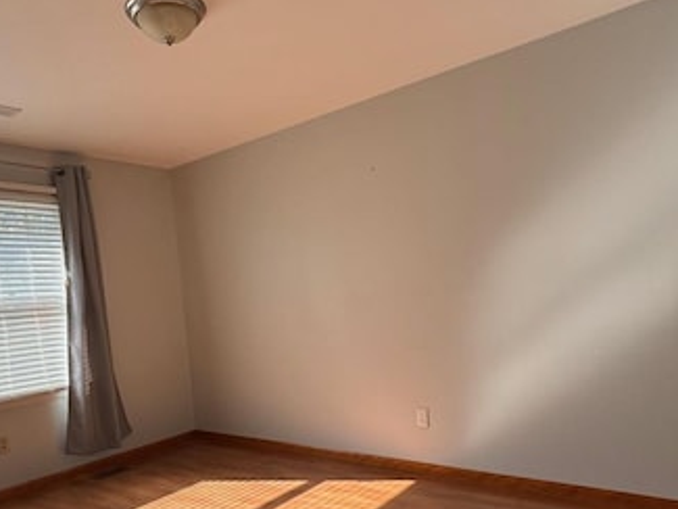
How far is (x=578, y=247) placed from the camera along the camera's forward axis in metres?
2.87

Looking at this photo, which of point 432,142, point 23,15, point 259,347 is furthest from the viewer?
point 259,347

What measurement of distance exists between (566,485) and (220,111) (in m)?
2.97

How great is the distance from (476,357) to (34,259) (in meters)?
3.05

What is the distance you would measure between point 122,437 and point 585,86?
3717 millimetres

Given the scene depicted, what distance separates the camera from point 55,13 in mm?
2173

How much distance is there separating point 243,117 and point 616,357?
262cm

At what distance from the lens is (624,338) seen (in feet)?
8.93

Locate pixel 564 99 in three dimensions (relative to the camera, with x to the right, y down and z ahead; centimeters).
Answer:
(108, -72, 296)

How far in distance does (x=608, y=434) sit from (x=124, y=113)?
3.26 meters

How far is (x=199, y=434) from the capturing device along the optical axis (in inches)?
175

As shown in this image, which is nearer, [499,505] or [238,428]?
[499,505]

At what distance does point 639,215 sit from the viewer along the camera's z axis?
8.95ft

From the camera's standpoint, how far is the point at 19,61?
2502 mm

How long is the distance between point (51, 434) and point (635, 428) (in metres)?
3.63

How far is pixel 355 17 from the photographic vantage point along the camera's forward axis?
256cm

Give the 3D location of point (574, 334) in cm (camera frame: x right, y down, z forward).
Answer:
(118, 45, 285)

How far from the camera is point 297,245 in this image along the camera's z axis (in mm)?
3905

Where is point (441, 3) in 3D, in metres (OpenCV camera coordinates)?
(0.40, -1.02, 2.55)

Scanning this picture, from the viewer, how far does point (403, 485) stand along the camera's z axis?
312 centimetres

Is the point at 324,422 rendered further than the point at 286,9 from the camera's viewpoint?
Yes

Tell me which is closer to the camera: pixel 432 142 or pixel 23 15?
pixel 23 15

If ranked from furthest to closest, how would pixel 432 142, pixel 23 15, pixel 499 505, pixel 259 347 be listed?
pixel 259 347 > pixel 432 142 > pixel 499 505 > pixel 23 15
